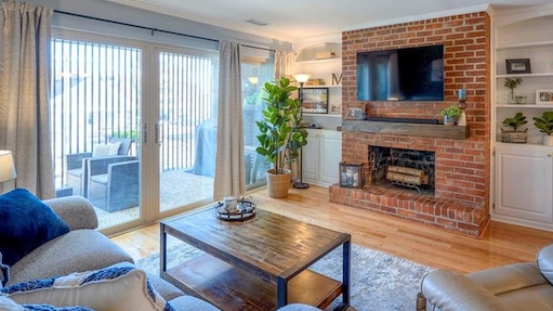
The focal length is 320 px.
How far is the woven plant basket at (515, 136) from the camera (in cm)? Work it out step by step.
Edge pixels: (500, 136), (527, 136)
Actual size ~ 30.0 cm
Size in the image = 527 - 500 = 27 px
Depth = focal length * actual size / size in the image = 320 * 30.0 / 27 = 355.6 cm
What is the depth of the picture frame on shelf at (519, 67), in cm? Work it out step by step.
Edge pixels: (505, 66), (531, 65)
Actual size ~ 29.2 cm
Size in the image = sqrt((531 - 505)**2 + (66 - 65)**2) = 26 px
Depth = focal length * actual size / size in the image = 320 * 29.2 / 26 = 359.4 cm
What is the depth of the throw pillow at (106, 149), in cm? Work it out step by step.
Edge pixels: (92, 151), (119, 148)
Actual size ~ 27.2 cm
Size in the image = sqrt((119 - 92)**2 + (151 - 148)**2) = 27 px
Depth = focal length * actual size / size in the image = 320 * 27.2 / 27 = 322.4 cm
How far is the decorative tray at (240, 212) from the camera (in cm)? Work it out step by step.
Edge pixels: (215, 212), (256, 207)
Actual size ~ 31.7 cm
Size in the image = sqrt((256 - 215)**2 + (212 - 207)**2) = 41 px
Depth = focal length * actual size / size in the image = 320 * 31.7 / 41 = 247.4 cm
